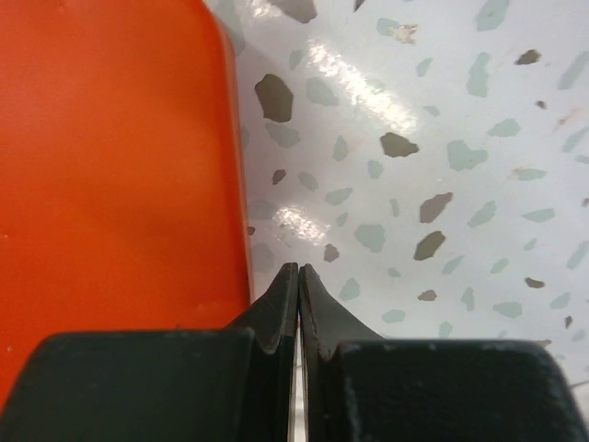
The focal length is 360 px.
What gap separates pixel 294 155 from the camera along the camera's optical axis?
17.1cm

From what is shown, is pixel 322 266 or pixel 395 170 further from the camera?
pixel 322 266

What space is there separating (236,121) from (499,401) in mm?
150

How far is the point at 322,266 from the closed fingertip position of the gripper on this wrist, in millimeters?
52

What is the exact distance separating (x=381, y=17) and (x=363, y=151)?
0.186 feet

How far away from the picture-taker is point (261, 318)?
3.45 inches

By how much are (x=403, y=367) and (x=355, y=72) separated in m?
0.150

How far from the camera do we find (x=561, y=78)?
16.5 cm

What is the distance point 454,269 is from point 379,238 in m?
0.051

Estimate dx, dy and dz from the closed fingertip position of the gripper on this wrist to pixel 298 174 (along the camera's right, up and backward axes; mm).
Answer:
(0, 43, -27)

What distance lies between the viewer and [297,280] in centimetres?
12.2

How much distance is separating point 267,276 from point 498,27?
16.0 cm

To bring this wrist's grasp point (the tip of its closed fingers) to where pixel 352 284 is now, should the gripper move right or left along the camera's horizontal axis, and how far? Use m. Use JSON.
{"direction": "right", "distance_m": 0.030}

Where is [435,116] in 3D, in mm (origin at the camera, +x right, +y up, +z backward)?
(63, 51, -168)

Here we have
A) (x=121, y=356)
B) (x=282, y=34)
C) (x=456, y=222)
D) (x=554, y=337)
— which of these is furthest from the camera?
(x=554, y=337)

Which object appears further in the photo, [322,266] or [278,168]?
[322,266]

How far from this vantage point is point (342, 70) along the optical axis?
15.7cm

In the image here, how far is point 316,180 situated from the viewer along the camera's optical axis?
178 mm

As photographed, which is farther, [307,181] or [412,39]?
[307,181]

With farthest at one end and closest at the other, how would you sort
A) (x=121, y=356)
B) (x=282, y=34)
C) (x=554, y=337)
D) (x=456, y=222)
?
1. (x=554, y=337)
2. (x=456, y=222)
3. (x=282, y=34)
4. (x=121, y=356)

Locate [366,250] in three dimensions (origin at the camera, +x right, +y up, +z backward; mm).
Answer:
(35, -13, -197)

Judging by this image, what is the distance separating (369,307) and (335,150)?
3.81 inches

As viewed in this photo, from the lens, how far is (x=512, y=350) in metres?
0.033

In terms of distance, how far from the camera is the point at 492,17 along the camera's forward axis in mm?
152

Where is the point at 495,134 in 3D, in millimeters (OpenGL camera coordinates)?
(94, 44, -174)

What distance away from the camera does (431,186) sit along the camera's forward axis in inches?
7.23

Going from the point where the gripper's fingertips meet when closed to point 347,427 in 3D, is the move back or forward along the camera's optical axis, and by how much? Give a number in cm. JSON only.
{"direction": "back", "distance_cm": 11.6}
